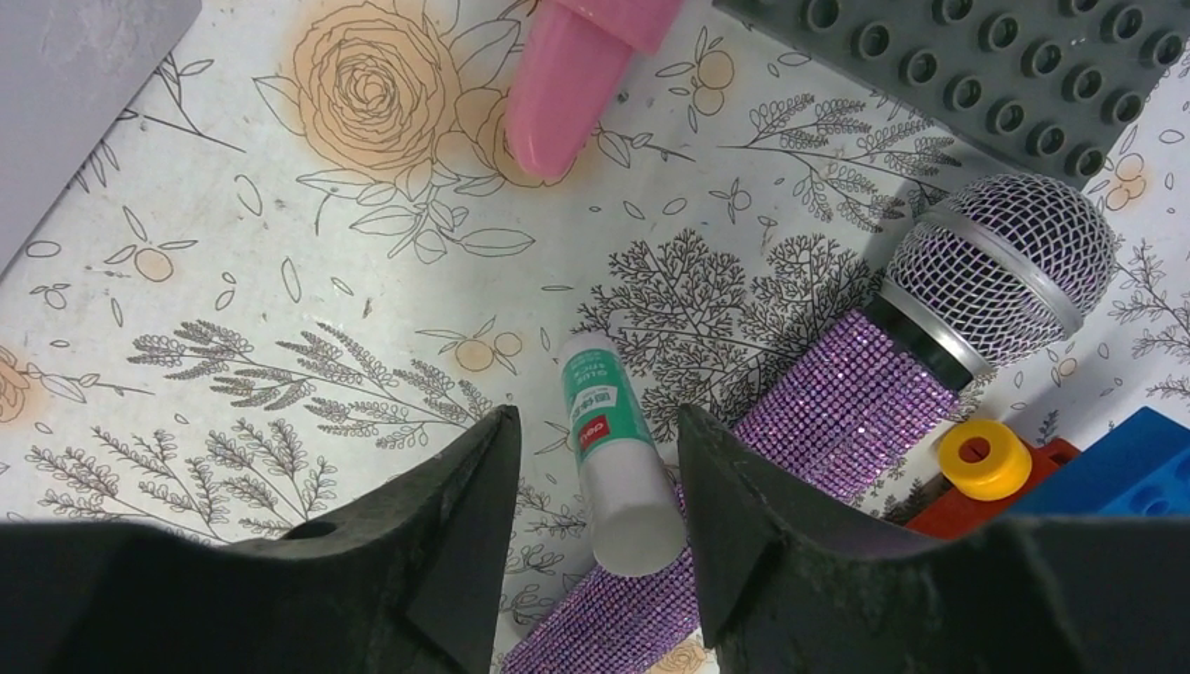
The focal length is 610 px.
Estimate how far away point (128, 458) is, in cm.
18.5
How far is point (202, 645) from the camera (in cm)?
3.8
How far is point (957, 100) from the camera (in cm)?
16.4
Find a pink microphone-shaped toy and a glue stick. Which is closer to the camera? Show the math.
Pink microphone-shaped toy: at (998, 277), depth ≈ 15.1 cm
Glue stick: at (633, 516), depth ≈ 12.0 cm
Depths: 12.0 < 15.1
Answer: glue stick
